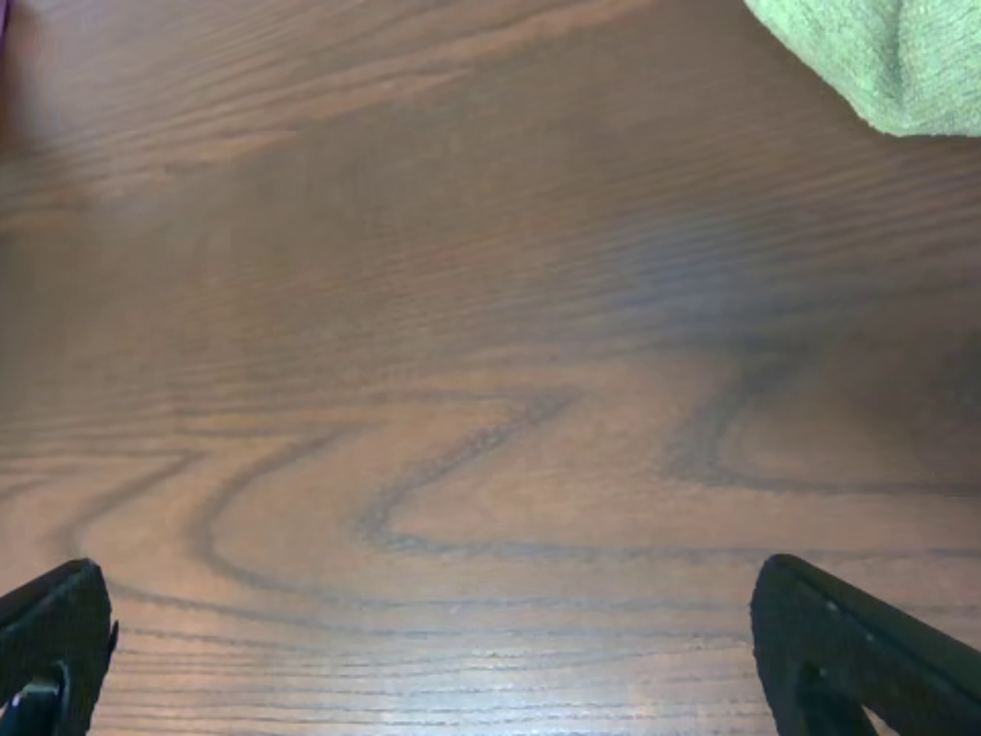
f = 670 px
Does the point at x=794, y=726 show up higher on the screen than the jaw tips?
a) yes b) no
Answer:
b)
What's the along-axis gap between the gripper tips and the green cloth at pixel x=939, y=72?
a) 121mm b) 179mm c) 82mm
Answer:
b)
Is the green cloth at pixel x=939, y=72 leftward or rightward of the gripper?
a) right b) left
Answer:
a)
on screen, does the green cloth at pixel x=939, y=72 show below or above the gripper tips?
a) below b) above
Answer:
b)
